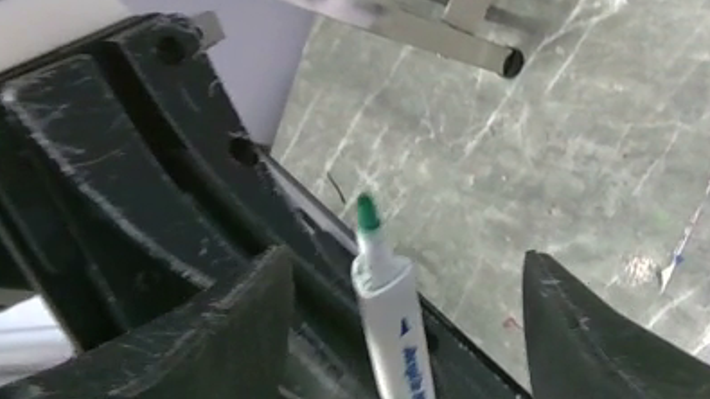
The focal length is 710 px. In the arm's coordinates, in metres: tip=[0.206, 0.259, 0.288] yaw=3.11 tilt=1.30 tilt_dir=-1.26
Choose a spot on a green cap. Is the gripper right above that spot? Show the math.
Green cap: at (365, 205)
Where the gripper would land: (403, 267)
Offset right in the image ≈ 0.009 m (as if seen from straight overhead; perspective puts the point's pixel left of the landing spot)
Offset up in the image ≈ 0.009 m
Image right, in the arm's axes = (cos(yaw), sin(yaw)) = (cos(3.11), sin(3.11)) = (-1.000, 0.032)
Image up, in the arm's axes = (-sin(yaw), cos(yaw)) = (-0.032, -1.000)
Move = offset right * image right + offset up * image up = 0.009 * (-1.000, 0.032) + 0.009 * (-0.032, -1.000) = (-0.009, -0.009) m
Goal = tip + move = (0.206, 0.259) + (-0.009, -0.009) = (0.197, 0.250) m
Distance to move = sqrt((-0.009)^2 + (-0.009)^2) = 0.013 m
Lined up (within 0.02 m)? 0.013 < 0.02, so yes
